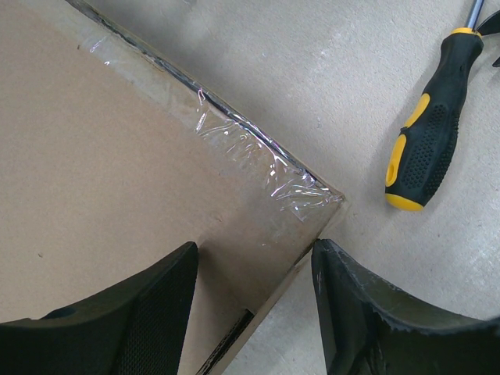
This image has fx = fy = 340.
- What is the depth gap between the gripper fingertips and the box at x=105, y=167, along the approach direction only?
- 35 mm more.
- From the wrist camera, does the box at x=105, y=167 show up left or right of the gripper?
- Left, as far as I can tell.
